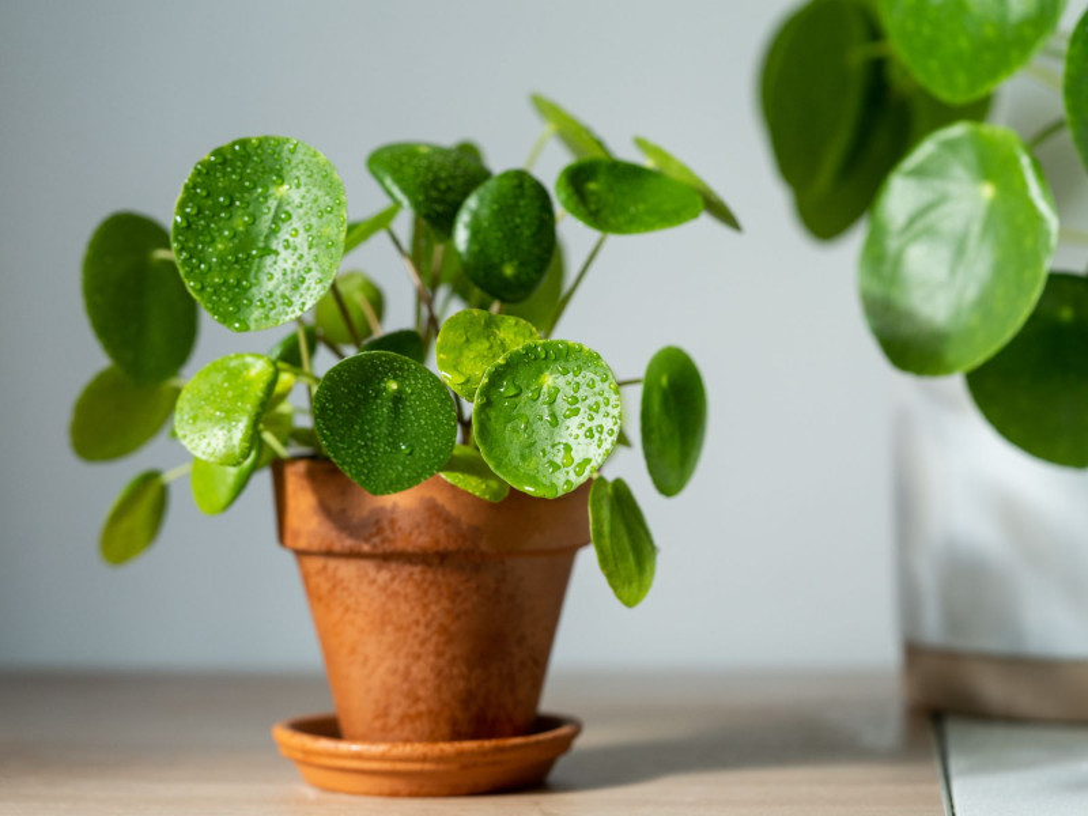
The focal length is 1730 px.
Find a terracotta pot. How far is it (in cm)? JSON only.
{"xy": [429, 599], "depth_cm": 57.6}
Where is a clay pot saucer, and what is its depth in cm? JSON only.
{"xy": [422, 758], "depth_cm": 56.9}
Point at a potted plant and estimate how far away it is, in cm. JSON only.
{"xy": [392, 429], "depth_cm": 52.8}
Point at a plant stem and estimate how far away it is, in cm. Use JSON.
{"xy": [416, 282], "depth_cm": 60.4}
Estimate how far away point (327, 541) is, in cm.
57.8
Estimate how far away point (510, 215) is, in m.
0.550
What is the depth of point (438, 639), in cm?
57.8
